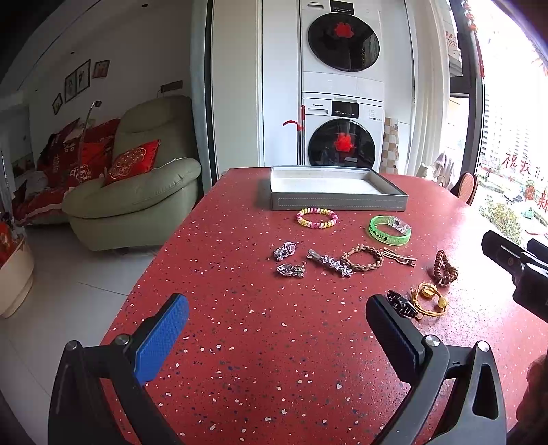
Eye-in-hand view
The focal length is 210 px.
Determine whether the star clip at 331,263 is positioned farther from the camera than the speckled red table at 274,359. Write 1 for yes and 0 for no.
1

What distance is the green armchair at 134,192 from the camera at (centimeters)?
90.5

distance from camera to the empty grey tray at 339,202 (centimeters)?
38.9

